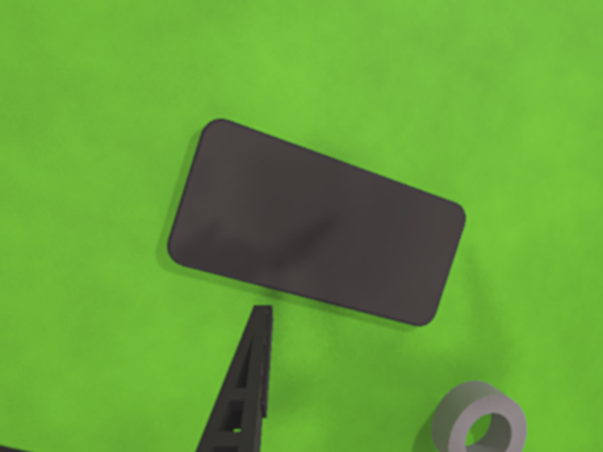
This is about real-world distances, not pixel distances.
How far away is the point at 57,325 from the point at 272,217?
114 mm

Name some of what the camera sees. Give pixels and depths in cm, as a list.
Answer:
- phone [313, 226]: 22.8 cm

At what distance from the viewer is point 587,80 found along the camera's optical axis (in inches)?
10.60

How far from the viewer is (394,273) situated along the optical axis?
9.54 inches

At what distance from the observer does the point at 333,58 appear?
0.229m

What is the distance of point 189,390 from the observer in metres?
0.230

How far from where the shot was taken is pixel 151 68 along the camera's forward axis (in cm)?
20.8

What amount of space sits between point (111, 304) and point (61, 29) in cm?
12.8

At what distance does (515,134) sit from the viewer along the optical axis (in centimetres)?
26.1

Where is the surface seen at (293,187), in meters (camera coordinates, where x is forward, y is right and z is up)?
(0.223, -0.004, 0.020)

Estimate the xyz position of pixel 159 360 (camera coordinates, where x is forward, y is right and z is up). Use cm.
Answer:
(22.4, -7.2, -6.8)

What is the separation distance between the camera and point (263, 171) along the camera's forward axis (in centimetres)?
21.8

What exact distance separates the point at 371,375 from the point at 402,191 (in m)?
0.108

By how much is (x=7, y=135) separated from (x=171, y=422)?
0.521ft

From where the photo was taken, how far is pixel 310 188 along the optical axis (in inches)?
8.86
